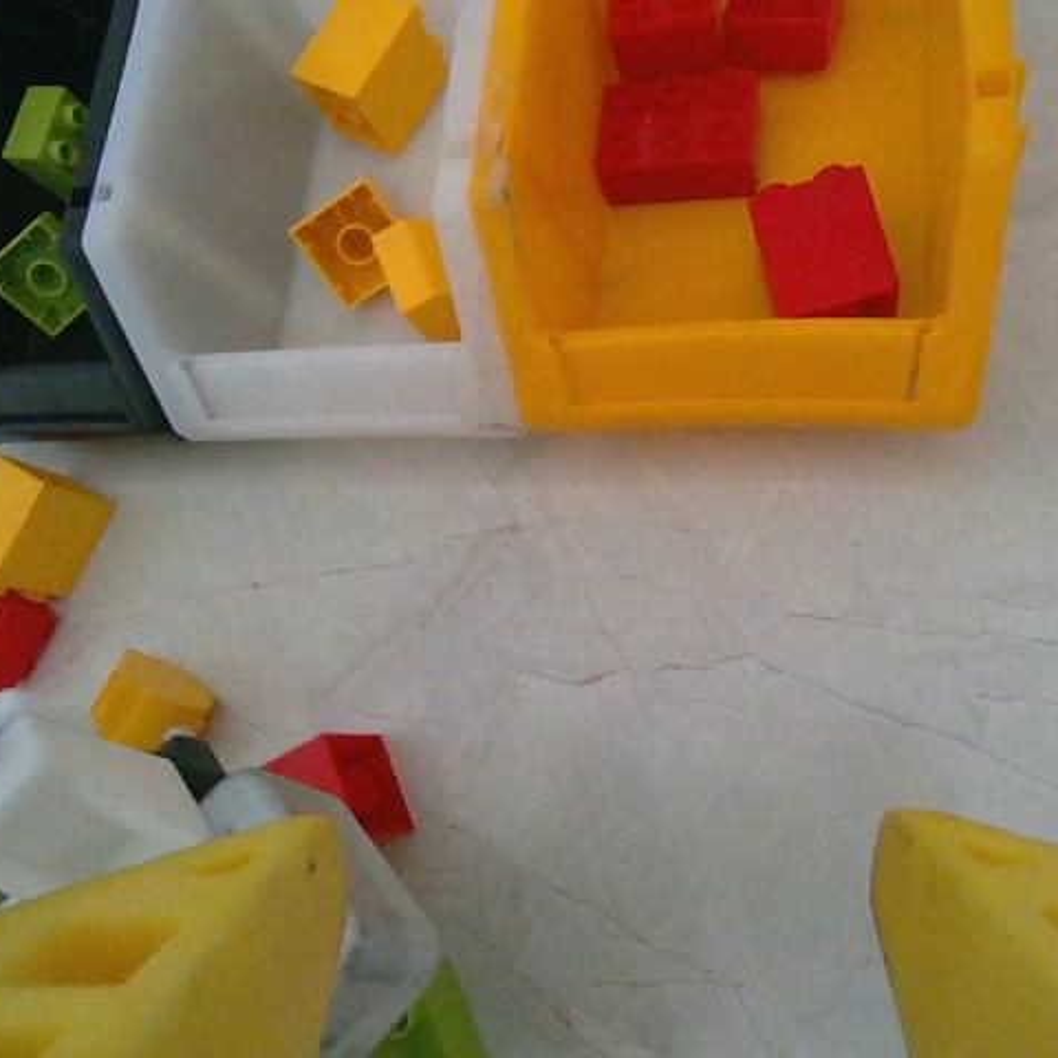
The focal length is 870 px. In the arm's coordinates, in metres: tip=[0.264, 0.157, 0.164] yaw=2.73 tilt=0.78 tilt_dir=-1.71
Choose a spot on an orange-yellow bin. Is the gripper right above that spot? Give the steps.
Orange-yellow bin: at (746, 364)
Spot straight below the gripper: (753, 812)
Error right in the image ≈ 0.010 m
Error up in the image ≈ 0.109 m
Image right, in the arm's axes = (cos(yaw), sin(yaw)) = (cos(2.73), sin(2.73)) = (-0.916, 0.400)
Image up, in the arm's axes = (-sin(yaw), cos(yaw)) = (-0.400, -0.916)
Move = error right * image right + error up * image up = 0.010 * (-0.916, 0.400) + 0.109 * (-0.400, -0.916) = (-0.053, -0.096) m
New position = tip + move = (0.264, 0.157) + (-0.053, -0.096) = (0.211, 0.061) m
Distance to move = sqrt((-0.053)^2 + (-0.096)^2) = 0.110 m
Lined up (within 0.02 m)? 0.110 >= 0.02, so no
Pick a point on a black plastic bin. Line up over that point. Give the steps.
Black plastic bin: at (7, 406)
Spot straight below the gripper: (753, 812)
Error right in the image ≈ -0.246 m
Error up in the image ≈ 0.137 m
Image right, in the arm's axes = (cos(yaw), sin(yaw)) = (cos(2.73), sin(2.73)) = (-0.916, 0.400)
Image up, in the arm's axes = (-sin(yaw), cos(yaw)) = (-0.400, -0.916)
Move = error right * image right + error up * image up = -0.246 * (-0.916, 0.400) + 0.137 * (-0.400, -0.916) = (0.171, -0.224) m
New position = tip + move = (0.264, 0.157) + (0.171, -0.224) = (0.435, -0.067) m
Distance to move = sqrt(0.171^2 + (-0.224)^2) = 0.282 m
Lined up to begin with (within 0.02 m)? 0.282 >= 0.02, so no
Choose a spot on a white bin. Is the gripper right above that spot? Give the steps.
White bin: at (340, 397)
Spot straight below the gripper: (753, 812)
Error right in the image ≈ -0.108 m
Error up in the image ≈ 0.119 m
Image right, in the arm's axes = (cos(yaw), sin(yaw)) = (cos(2.73), sin(2.73)) = (-0.916, 0.400)
Image up, in the arm's axes = (-sin(yaw), cos(yaw)) = (-0.400, -0.916)
Move = error right * image right + error up * image up = -0.108 * (-0.916, 0.400) + 0.119 * (-0.400, -0.916) = (0.051, -0.152) m
New position = tip + move = (0.264, 0.157) + (0.051, -0.152) = (0.315, 0.005) m
Distance to move = sqrt(0.051^2 + (-0.152)^2) = 0.160 m
Lined up (within 0.02 m)? 0.160 >= 0.02, so no
